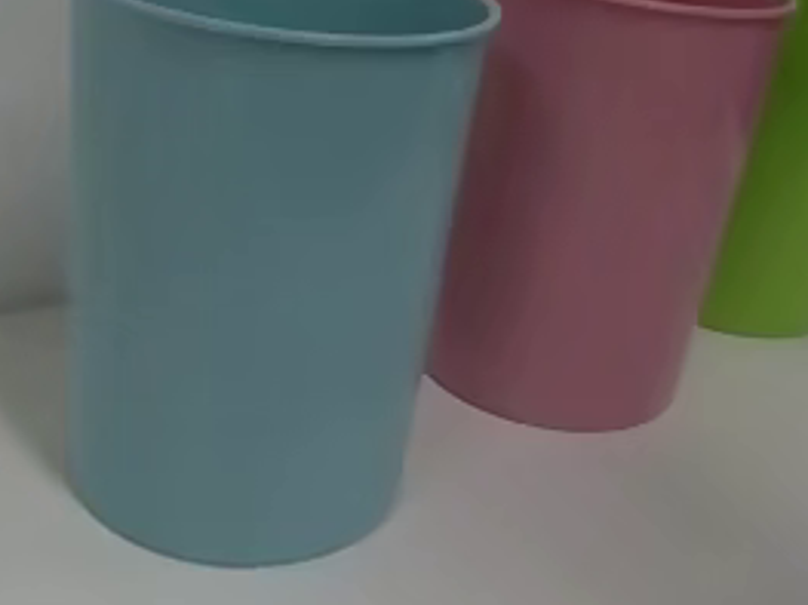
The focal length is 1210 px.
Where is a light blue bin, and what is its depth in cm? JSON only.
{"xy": [265, 191], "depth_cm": 39.2}
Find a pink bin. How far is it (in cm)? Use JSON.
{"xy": [609, 136], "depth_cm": 51.0}
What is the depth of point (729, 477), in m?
0.56
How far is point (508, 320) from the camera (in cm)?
56.4
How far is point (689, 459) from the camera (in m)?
0.57
